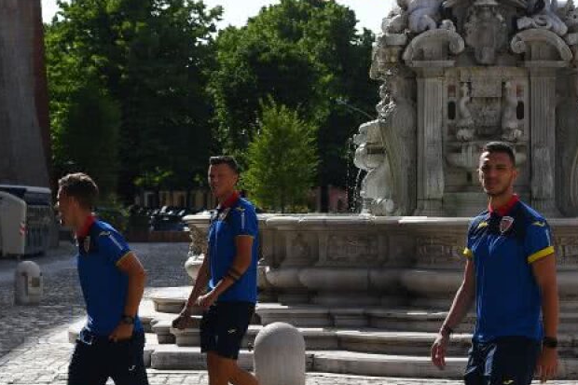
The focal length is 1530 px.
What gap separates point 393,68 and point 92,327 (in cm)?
993

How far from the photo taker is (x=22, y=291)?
75.5 ft

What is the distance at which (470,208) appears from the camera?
17.2 meters

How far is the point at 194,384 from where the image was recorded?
12.3 m

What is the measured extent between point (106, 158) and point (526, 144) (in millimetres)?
41331

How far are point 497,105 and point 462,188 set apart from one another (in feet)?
3.30

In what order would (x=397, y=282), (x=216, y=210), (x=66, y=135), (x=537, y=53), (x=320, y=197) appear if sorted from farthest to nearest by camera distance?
(x=320, y=197), (x=66, y=135), (x=537, y=53), (x=397, y=282), (x=216, y=210)

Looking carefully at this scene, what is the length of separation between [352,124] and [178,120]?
11557 mm

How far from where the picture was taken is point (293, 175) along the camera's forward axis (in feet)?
195

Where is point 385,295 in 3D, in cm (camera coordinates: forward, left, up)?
(1448, -91, -98)

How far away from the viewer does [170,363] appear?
13.4 meters

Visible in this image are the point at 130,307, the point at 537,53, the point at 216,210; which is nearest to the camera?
the point at 130,307

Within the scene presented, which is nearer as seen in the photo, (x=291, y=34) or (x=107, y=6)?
(x=107, y=6)

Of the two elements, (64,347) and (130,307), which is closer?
(130,307)

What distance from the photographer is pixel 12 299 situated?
78.8ft

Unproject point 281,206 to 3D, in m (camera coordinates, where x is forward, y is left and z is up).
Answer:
(60.69, 0.31, -0.55)

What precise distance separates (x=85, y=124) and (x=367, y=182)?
39.7 metres

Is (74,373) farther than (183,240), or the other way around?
(183,240)

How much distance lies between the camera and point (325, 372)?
13035mm

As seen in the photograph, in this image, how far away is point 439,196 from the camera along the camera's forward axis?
1722cm

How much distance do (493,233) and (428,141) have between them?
1043 centimetres

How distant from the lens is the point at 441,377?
12.7 metres

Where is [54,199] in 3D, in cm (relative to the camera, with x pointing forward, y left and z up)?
(5475, 838, -23)
